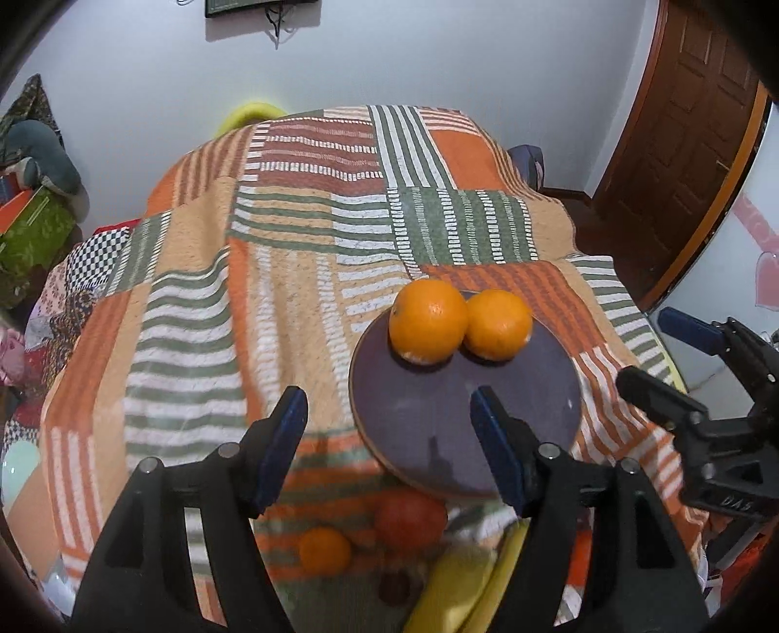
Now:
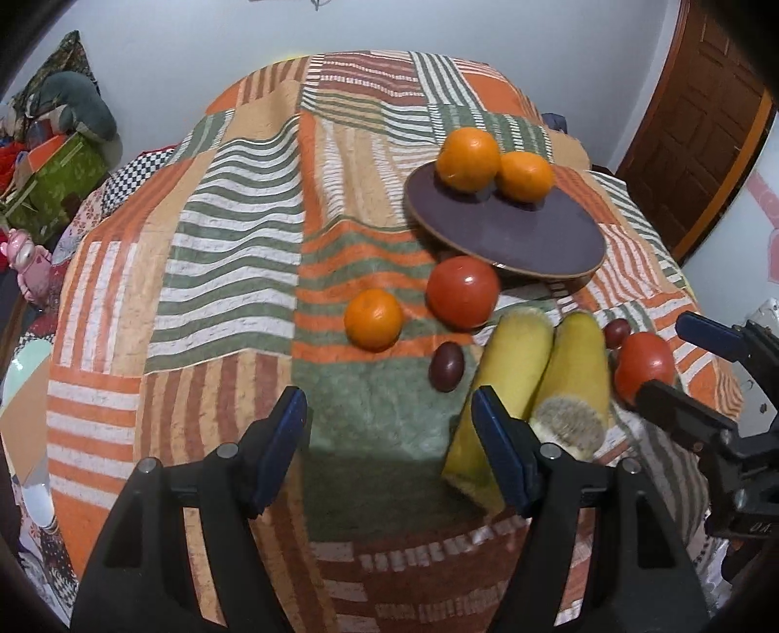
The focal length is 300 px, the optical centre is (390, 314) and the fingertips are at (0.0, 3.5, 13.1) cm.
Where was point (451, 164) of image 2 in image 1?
[406, 337]
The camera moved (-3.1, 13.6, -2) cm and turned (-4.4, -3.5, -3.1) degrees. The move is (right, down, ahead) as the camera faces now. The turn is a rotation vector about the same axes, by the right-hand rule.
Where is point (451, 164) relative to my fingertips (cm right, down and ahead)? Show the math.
Match in image 1: (406, 337)
Lens distortion: too large to triangulate
Estimated depth ~ 23.4 cm
Right of the camera ~ 5.3 cm
Down from the camera ~ -13.0 cm
Offset = (right, down, depth) - fingertips = (5.3, -13.0, 23.4) - (0.0, 3.5, 13.1) = (5.3, -16.5, 10.3) cm
Would closing now pinch that exact spot? no
